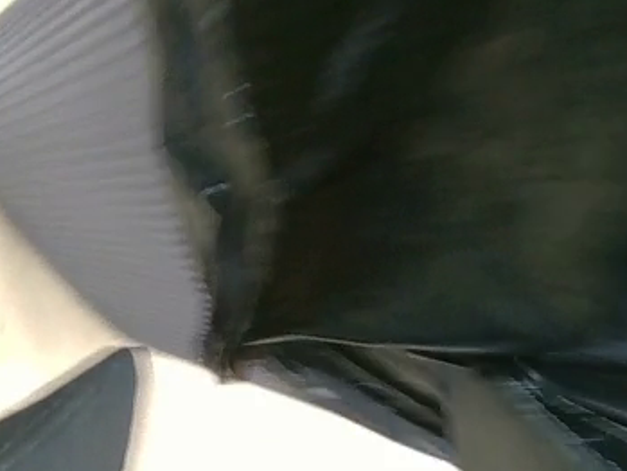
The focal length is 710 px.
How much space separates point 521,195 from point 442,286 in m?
0.023

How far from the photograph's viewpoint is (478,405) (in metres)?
0.118

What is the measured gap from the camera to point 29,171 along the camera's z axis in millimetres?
258

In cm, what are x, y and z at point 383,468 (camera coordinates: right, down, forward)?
(5.2, 17.2, 51.4)

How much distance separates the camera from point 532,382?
12.7 cm

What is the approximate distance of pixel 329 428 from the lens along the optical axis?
47.3 cm

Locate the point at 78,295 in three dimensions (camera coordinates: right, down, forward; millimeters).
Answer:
(-115, 29, 340)

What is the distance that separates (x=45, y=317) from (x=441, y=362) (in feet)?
0.832

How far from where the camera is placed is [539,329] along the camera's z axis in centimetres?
12.4

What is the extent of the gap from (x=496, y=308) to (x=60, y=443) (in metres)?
0.078

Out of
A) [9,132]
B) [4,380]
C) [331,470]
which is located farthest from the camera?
[331,470]

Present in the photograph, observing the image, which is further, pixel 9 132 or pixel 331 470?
pixel 331 470

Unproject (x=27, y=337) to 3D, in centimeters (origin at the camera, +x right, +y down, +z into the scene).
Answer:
(-13.6, 4.8, 33.1)

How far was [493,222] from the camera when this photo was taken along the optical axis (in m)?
0.126

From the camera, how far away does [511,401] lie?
10.7 cm

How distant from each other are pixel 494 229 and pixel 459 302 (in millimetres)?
16

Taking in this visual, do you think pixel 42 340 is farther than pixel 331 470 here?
No

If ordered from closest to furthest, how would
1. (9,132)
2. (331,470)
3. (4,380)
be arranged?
(9,132)
(4,380)
(331,470)

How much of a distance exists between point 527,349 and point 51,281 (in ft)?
0.886

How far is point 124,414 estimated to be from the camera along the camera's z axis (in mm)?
128

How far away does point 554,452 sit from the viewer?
3.42 inches

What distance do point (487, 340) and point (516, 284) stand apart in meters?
0.013
